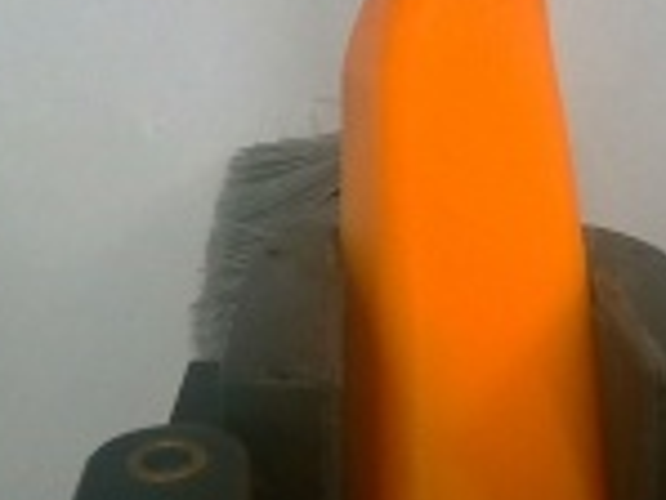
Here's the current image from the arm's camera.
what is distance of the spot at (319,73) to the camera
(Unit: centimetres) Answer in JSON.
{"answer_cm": 17.1}
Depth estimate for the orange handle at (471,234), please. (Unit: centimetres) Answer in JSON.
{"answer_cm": 9.2}
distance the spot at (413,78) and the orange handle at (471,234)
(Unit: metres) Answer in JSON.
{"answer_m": 0.016}
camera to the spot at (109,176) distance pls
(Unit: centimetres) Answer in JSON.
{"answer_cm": 16.5}
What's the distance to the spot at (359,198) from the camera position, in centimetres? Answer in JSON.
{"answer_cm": 9.8}
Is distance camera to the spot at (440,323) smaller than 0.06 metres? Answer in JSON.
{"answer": false}
